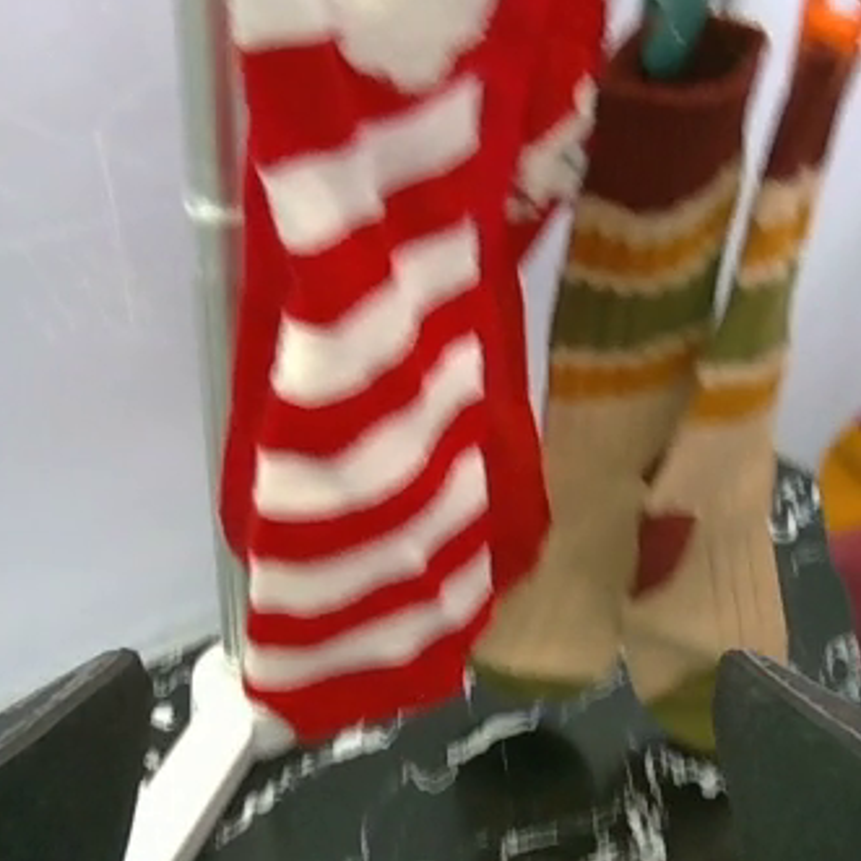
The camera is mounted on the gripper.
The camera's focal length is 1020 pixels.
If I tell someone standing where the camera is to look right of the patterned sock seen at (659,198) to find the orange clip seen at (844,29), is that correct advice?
yes
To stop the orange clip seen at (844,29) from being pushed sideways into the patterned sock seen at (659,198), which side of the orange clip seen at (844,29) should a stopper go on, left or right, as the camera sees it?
left
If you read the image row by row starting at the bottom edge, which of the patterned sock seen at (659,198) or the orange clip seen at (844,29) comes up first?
the patterned sock
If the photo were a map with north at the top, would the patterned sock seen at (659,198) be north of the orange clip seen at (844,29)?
no
